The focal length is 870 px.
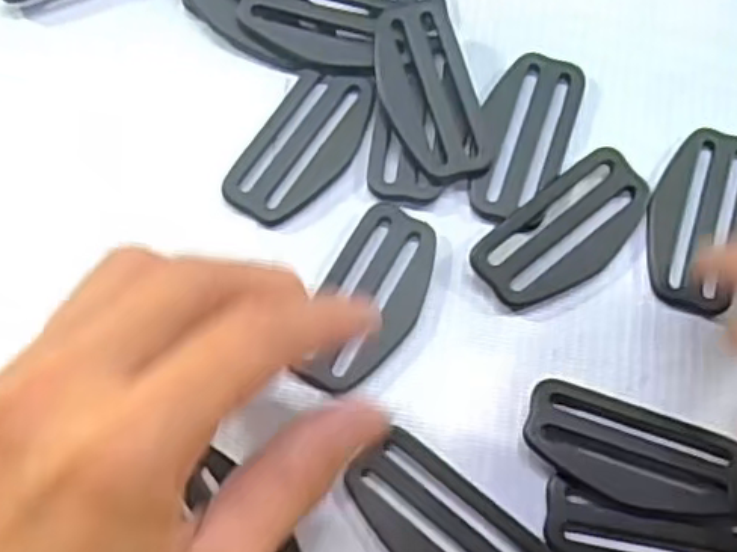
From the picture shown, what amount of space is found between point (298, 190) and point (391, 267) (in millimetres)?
38

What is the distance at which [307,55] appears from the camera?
28.0 centimetres

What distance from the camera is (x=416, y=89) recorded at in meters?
0.275

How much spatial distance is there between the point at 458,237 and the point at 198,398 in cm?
12.2

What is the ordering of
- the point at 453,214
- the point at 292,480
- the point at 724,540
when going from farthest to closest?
1. the point at 453,214
2. the point at 724,540
3. the point at 292,480

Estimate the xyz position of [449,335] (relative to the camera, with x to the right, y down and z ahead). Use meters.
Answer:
(0.023, 0.018, 0.255)

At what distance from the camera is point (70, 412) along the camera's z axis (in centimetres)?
15.8

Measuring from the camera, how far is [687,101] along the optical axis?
0.947 feet

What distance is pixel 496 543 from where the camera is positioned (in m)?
0.233

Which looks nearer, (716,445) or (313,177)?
(716,445)

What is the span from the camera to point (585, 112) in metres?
0.285

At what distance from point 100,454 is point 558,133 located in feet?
0.602

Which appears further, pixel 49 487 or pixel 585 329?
pixel 585 329

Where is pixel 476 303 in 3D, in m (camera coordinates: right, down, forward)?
(0.031, 0.008, 0.259)

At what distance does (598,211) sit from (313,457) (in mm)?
129

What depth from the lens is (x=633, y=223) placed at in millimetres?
270

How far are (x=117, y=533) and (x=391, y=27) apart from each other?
18.5 cm

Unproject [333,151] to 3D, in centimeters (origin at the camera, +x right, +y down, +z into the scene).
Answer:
(-1.1, -3.9, 27.4)

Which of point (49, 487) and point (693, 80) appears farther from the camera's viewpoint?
point (693, 80)

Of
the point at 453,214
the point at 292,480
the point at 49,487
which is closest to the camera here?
the point at 49,487

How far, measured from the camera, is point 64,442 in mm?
154

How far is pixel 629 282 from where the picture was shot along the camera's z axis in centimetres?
26.4

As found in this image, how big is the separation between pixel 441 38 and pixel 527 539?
0.506 feet
